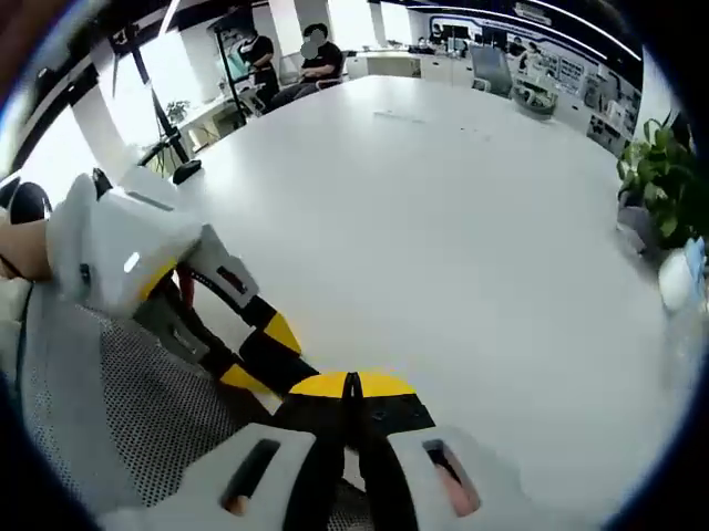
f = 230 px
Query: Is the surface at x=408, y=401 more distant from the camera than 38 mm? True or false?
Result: True
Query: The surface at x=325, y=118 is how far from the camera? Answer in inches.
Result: Its depth is about 22.3 in.
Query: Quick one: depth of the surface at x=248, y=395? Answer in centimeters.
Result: Roughly 18.5 cm from the viewpoint.
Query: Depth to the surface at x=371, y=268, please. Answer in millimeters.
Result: It's 254 mm away.
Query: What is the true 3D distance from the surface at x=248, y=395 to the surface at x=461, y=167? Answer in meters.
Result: ~0.442 m
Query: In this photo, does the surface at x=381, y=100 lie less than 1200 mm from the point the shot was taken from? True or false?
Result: True
